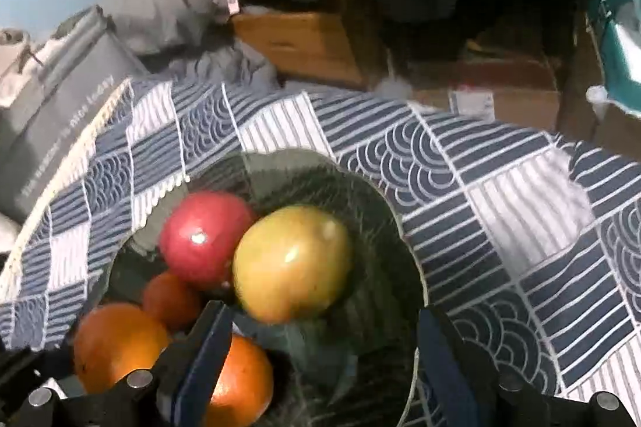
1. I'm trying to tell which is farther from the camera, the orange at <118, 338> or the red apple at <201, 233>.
the red apple
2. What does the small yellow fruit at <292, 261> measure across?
67 mm
